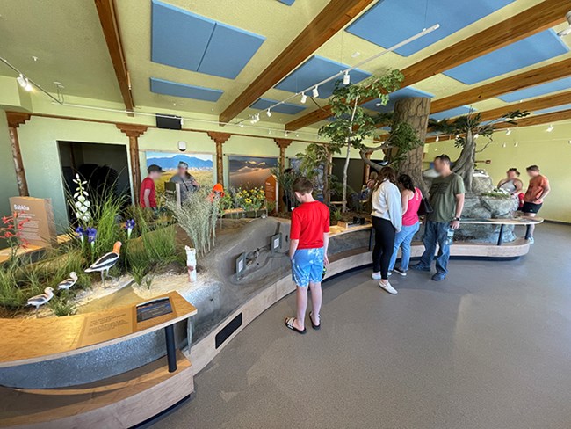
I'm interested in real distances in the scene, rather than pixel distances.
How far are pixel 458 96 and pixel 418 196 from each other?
3411mm

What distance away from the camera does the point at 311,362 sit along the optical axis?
1.83 metres

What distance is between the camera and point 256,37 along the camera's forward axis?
2.82 meters

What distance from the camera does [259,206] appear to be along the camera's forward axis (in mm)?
3576

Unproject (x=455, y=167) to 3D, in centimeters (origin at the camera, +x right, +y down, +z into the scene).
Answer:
(379, -105, 498)

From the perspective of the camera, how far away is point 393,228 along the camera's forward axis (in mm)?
2920

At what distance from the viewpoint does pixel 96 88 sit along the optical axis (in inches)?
176

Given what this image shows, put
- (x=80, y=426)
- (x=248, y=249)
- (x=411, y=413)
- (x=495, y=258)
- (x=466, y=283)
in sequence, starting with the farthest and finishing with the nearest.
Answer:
(x=495, y=258), (x=466, y=283), (x=248, y=249), (x=411, y=413), (x=80, y=426)

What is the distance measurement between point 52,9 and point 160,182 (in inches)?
173

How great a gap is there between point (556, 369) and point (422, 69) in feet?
12.7

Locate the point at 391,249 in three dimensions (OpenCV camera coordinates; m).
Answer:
(1.40, 0.46, 2.94)

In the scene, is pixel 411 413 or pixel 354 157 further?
pixel 354 157

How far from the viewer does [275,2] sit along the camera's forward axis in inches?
88.1

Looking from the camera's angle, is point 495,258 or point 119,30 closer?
point 119,30

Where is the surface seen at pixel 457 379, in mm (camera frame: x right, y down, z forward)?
(1310, 1256, 1700)

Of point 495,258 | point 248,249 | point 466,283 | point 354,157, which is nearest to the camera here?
point 248,249

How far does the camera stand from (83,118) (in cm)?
507

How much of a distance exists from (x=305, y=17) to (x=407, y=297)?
11.5 ft

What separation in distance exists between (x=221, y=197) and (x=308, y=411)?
7.71 ft

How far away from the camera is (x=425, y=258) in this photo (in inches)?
143

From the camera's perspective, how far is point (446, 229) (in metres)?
3.27

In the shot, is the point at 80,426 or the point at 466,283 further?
the point at 466,283

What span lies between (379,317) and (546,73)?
16.0 feet
